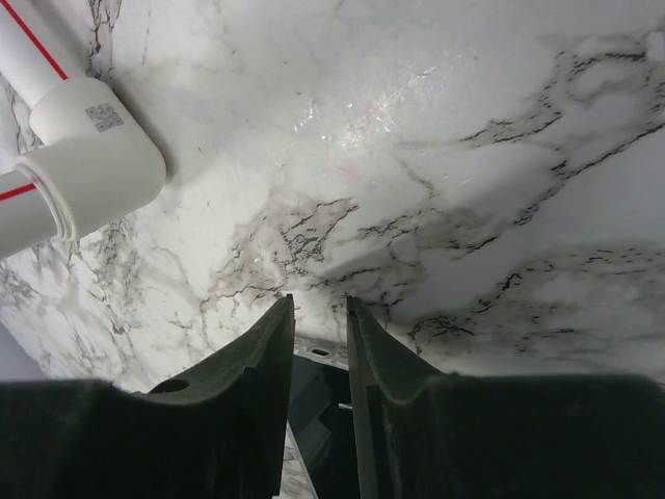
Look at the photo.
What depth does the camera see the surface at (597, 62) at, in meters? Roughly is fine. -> I'd estimate 0.08 meters.
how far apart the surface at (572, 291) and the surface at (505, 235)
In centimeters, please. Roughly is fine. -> Looks like 2 centimeters.
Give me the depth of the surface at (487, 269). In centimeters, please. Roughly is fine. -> Somewhere near 11 centimeters.
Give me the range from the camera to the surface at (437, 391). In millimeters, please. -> That's 33 millimeters.
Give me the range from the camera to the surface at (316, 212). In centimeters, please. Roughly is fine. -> Maybe 14 centimeters.
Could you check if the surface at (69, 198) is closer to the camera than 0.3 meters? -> Yes.
